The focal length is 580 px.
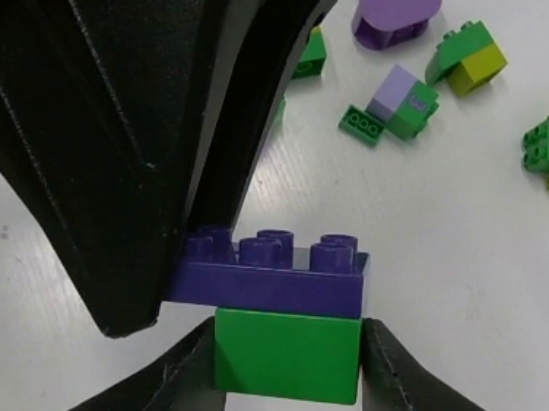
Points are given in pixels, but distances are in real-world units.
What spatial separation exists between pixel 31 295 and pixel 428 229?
0.932 feet

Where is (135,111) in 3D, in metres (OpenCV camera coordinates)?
(-0.026, -0.018, 0.113)

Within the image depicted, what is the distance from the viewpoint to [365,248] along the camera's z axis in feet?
1.363

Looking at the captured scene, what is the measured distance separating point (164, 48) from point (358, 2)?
34.6 centimetres

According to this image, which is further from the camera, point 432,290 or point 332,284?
point 432,290

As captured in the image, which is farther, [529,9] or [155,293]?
[529,9]

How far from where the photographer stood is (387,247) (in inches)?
16.39

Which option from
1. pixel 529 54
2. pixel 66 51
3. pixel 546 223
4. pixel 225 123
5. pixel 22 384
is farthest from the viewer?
pixel 529 54

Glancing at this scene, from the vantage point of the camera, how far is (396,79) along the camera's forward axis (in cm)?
41.0

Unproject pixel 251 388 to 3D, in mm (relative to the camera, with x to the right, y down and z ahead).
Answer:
(-5, 41, 126)

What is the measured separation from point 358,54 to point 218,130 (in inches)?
12.55

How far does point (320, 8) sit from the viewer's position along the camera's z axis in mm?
147

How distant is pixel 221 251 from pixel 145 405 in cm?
4.8

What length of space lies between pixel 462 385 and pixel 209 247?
1.090 ft

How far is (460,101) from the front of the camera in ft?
1.453

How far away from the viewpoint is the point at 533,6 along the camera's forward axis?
1.519ft

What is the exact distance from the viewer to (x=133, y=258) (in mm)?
120

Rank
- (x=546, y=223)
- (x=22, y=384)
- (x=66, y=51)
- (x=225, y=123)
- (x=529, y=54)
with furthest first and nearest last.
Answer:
(x=529, y=54) → (x=546, y=223) → (x=22, y=384) → (x=225, y=123) → (x=66, y=51)

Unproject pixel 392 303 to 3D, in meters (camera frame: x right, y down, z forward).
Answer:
(0.085, 0.072, 0.408)

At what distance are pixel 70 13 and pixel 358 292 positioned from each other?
7.7 centimetres

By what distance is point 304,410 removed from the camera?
38.9 cm

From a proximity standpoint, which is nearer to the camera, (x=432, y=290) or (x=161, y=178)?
(x=161, y=178)

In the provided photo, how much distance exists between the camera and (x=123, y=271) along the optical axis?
121 mm
